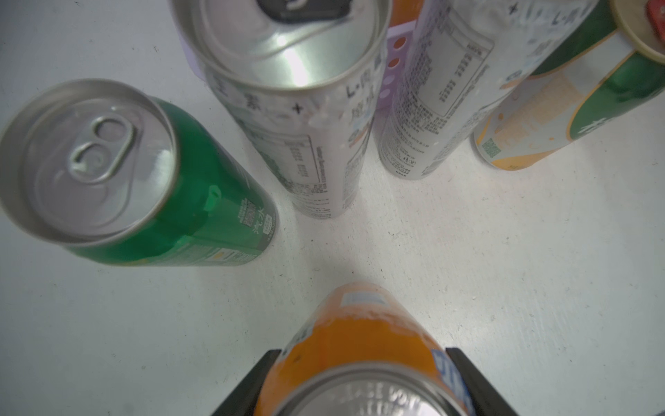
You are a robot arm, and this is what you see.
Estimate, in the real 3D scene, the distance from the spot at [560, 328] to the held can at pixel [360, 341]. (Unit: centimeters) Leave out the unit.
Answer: 23.6
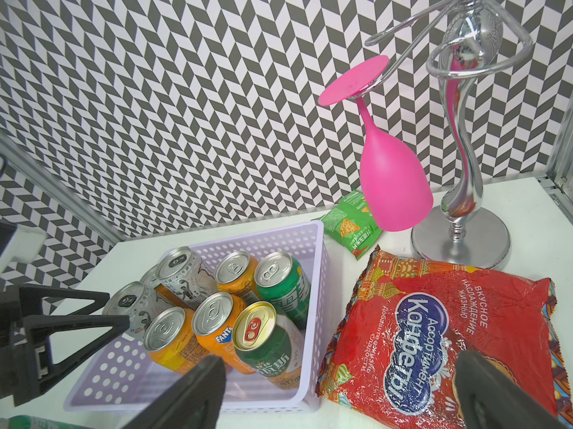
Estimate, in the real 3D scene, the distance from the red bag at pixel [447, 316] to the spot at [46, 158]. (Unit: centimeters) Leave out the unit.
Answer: 91.3
